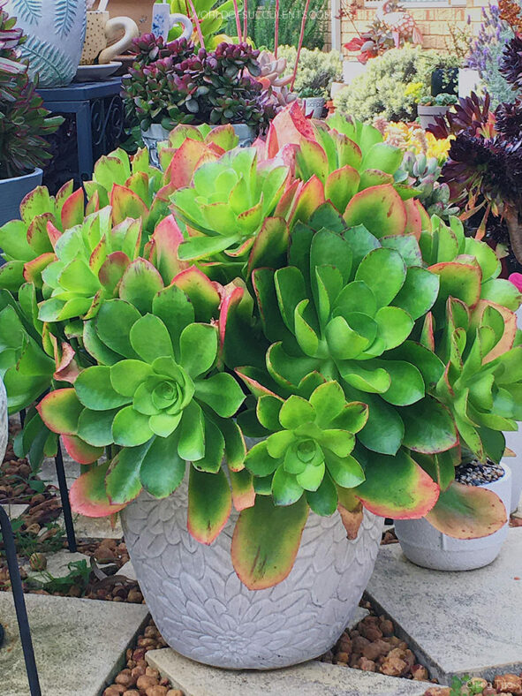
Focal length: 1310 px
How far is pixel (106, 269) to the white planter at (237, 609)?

They're about 1.5 feet apart.

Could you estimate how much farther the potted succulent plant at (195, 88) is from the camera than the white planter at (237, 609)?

I'd say 3.0 feet.

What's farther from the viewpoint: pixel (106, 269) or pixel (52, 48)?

pixel (52, 48)

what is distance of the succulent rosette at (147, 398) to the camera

It's about 4.8 feet away.

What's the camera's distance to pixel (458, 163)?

It's roughly 7.6 feet from the lens.

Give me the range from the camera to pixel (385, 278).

Around 4.8 feet.

